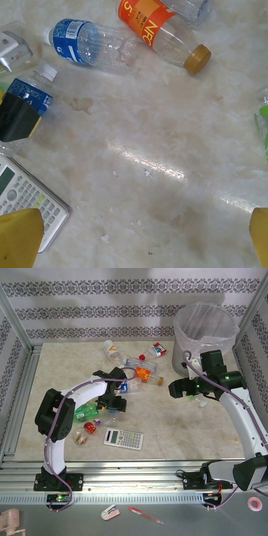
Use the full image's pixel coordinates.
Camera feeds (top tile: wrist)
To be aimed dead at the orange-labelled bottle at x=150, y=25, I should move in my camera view up.
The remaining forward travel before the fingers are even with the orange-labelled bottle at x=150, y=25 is 0.274 m.
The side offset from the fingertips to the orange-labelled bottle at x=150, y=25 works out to 0.009 m to the right.
